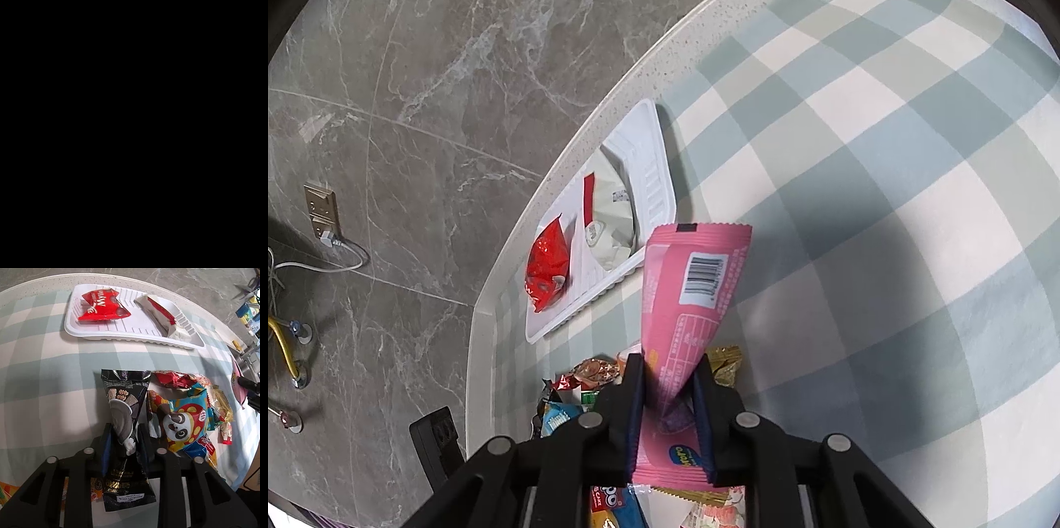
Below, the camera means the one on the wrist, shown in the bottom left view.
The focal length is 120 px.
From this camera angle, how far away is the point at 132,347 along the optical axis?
206 millimetres

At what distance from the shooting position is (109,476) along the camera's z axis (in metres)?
0.089

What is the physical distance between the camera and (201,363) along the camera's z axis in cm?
27.7

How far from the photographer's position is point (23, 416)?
0.108 m

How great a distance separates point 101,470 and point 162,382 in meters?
0.150

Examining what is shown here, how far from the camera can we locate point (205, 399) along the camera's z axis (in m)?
0.139

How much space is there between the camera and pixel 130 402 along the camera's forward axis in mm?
108

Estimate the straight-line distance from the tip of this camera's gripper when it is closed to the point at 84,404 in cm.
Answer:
5.8

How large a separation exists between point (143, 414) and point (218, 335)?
0.685 m

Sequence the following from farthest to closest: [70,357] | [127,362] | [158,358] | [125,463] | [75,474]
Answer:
[158,358] > [127,362] > [70,357] > [125,463] > [75,474]

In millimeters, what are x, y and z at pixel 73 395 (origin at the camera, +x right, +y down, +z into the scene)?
(-70, -2, 142)

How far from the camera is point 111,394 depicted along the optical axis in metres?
0.111

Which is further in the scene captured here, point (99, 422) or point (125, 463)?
point (99, 422)

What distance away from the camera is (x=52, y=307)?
0.593ft

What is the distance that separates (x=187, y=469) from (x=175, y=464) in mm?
11

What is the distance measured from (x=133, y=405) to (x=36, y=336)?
204 millimetres

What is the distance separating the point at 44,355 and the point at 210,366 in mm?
391

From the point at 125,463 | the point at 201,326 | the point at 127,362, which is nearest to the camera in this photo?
the point at 125,463

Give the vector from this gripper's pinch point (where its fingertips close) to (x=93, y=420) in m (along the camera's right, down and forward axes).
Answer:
(-0.038, -0.007, 0.011)

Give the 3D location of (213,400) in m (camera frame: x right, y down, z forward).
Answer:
(0.169, 0.005, 0.208)

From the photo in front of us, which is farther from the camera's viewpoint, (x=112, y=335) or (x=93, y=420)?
(x=112, y=335)

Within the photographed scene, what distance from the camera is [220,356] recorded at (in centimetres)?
37.1

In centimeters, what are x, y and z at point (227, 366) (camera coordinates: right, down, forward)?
(39.8, -12.8, 37.3)

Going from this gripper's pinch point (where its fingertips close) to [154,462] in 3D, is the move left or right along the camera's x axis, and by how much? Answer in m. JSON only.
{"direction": "right", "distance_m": 0.022}

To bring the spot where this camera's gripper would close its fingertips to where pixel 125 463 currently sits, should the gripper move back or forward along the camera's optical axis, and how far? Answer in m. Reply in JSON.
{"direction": "back", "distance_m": 0.037}

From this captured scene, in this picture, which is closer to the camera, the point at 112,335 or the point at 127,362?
the point at 112,335

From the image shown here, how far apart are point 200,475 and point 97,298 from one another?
253 mm
